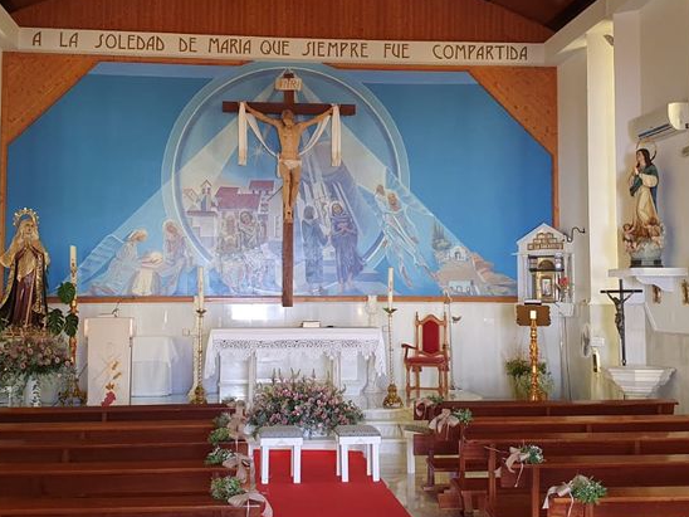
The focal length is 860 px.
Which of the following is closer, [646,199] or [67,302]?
[646,199]

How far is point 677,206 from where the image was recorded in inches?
338

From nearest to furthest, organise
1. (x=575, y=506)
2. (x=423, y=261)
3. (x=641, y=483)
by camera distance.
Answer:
(x=575, y=506)
(x=641, y=483)
(x=423, y=261)

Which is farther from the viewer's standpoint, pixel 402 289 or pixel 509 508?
pixel 402 289

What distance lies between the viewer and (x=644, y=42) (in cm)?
940

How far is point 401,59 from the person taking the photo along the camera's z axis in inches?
457

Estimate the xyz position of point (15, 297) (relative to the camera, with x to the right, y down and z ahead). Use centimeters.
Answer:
(-382, 45, 995)

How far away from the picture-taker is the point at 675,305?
8.61 meters

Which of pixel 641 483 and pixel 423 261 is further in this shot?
pixel 423 261

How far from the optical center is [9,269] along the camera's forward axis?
424 inches

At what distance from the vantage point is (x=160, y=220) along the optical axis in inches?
439

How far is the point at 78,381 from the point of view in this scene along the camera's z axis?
10.7 m

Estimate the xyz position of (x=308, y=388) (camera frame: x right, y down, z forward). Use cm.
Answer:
(-34, 121, 807)

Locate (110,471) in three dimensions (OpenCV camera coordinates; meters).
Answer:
(-1.17, 1.06, 4.30)

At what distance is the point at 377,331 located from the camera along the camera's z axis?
10.5m

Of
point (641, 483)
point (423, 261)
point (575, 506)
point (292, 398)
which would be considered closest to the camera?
point (575, 506)

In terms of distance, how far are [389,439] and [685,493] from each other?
5016 mm

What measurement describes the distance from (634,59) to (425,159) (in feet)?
10.2

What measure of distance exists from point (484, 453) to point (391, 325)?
6.00 meters

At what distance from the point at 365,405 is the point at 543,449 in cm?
486

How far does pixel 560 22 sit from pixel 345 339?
5.08 m

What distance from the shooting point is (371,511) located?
6.29 m

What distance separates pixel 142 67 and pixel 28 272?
318cm
